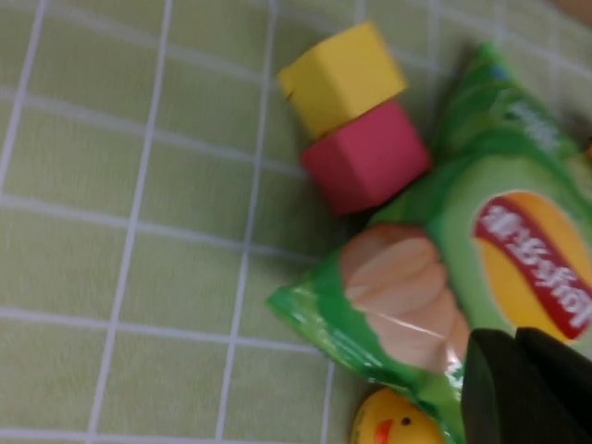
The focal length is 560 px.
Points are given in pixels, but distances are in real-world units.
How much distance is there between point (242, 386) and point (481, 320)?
0.319 ft

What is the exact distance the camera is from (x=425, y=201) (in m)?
0.222

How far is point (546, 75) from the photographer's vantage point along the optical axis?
1.175ft

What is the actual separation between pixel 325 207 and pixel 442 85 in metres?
0.111

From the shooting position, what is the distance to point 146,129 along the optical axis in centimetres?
22.8

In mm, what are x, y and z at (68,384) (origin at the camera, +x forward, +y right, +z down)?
(199, -79, 55)

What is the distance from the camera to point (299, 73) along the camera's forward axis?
25.2 cm

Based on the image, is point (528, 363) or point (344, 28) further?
point (344, 28)

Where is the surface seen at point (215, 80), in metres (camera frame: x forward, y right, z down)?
(0.247, -0.034, -0.066)

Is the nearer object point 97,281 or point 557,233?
point 97,281

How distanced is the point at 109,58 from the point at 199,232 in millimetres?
79

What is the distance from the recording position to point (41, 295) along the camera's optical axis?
0.651 ft

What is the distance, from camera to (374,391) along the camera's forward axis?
25.8cm

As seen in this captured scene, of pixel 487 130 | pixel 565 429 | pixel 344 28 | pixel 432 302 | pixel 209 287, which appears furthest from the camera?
pixel 344 28

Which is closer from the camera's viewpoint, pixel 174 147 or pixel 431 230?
pixel 431 230

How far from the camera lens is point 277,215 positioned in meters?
0.248

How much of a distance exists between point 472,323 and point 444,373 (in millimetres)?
21

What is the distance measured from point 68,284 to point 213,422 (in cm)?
7.7

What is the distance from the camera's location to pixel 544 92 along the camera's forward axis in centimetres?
35.3

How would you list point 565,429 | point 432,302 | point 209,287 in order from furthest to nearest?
point 209,287
point 432,302
point 565,429

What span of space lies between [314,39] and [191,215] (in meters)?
0.113

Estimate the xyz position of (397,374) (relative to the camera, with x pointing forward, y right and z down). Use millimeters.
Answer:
(201, 38, 52)

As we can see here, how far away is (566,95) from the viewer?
0.364 meters
